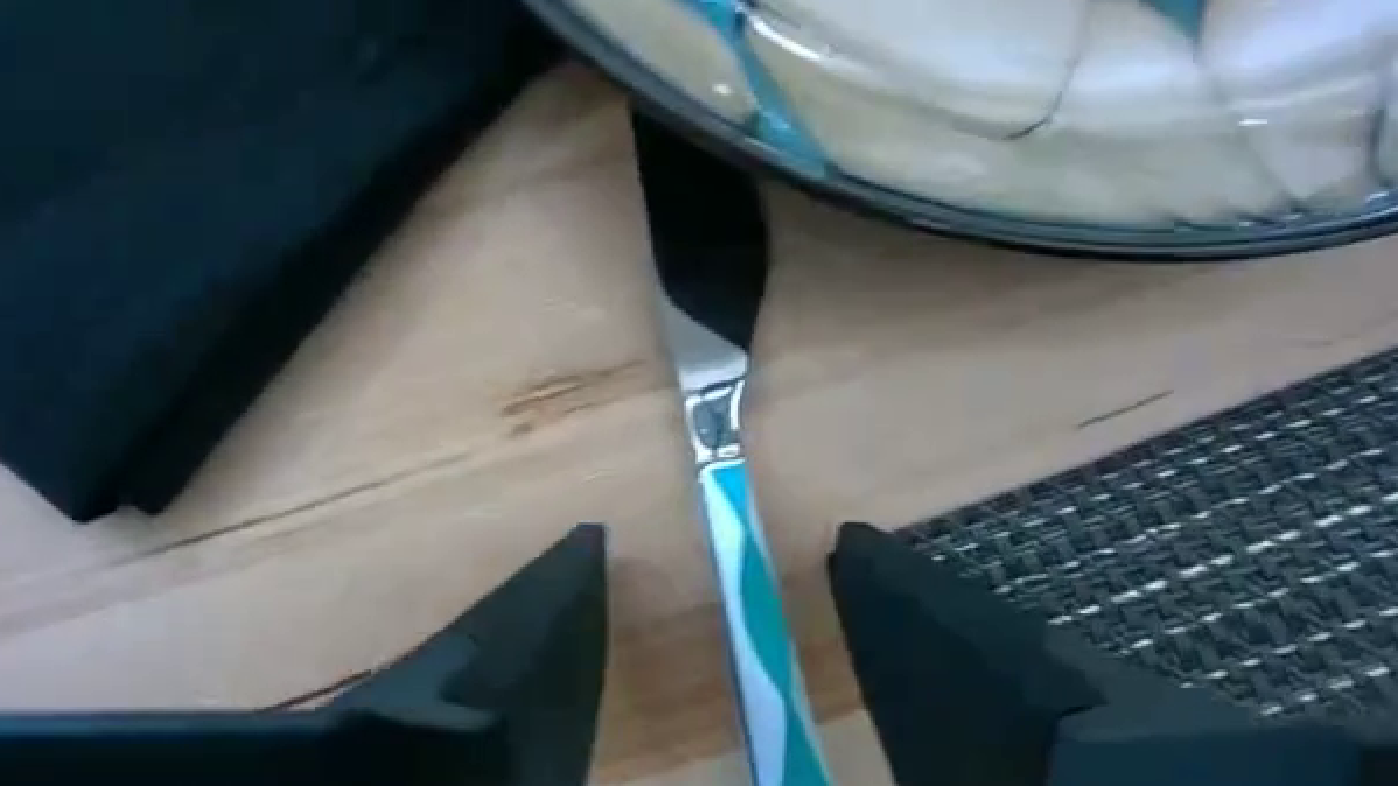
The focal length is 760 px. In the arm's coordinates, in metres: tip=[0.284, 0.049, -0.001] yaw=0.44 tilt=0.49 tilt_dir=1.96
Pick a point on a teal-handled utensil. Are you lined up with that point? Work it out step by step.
Teal-handled utensil: pixel (738, 609)
Where the gripper would land: (727, 557)
Gap right in the picture ≈ 0.001 m
Gap up in the picture ≈ -0.007 m
Picture right, in the arm's axes = (cos(yaw), sin(yaw)) = (cos(0.44), sin(0.44)) = (0.905, 0.426)
Picture up, in the arm's axes = (-sin(yaw), cos(yaw)) = (-0.426, 0.905)
Move = gap right × picture right + gap up × picture up = 0.001 × (0.905, 0.426) + (-0.007) × (-0.426, 0.905) = (0.004, -0.006) m
Target = tip + move = (0.284, 0.049) + (0.004, -0.006) = (0.288, 0.043) m
Length of the move = √(0.004² + (-0.006)²) = 0.007 m
Lined up (within 0.02 m)? 0.007 < 0.02, so yes
